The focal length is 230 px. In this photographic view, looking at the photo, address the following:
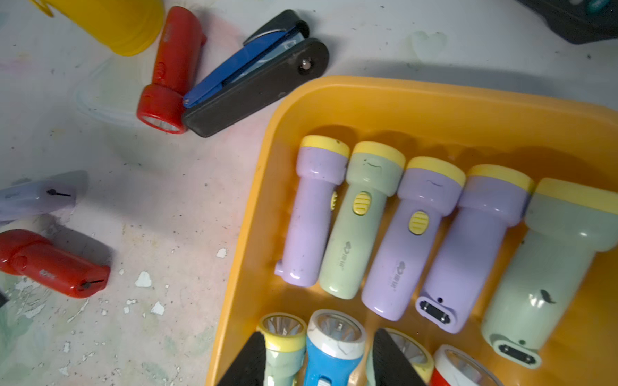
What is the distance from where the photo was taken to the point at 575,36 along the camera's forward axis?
21.0cm

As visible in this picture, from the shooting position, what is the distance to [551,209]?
0.151m

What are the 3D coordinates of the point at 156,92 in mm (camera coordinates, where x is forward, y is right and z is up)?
(250, -158, 96)

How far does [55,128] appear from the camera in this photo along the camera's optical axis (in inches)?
12.98

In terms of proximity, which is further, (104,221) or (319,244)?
(104,221)

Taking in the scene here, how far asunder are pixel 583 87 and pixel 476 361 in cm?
24.8

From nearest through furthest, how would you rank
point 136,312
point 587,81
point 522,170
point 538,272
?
point 538,272 < point 522,170 < point 587,81 < point 136,312

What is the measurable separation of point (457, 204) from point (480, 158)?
2.08 inches

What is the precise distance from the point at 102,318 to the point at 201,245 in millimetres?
147

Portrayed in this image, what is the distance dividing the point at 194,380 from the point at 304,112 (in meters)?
0.277

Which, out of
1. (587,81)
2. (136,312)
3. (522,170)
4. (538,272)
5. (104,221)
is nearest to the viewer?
(538,272)

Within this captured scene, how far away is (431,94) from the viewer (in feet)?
0.539

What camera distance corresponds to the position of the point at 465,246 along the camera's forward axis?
0.174m

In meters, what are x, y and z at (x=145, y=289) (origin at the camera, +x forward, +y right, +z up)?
(0.267, -0.188, -0.105)

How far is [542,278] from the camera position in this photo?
0.155 m

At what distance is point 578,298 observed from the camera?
16.9 centimetres

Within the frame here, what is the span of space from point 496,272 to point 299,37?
27.6 cm

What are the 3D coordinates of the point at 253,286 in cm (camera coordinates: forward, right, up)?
(19.5, -4.6, -7.4)

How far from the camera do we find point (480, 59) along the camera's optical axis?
0.237m

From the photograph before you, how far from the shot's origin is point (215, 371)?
16.4 centimetres

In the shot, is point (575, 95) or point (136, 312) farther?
point (136, 312)

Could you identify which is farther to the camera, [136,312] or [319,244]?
[136,312]

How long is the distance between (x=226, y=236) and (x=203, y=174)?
7.4 centimetres
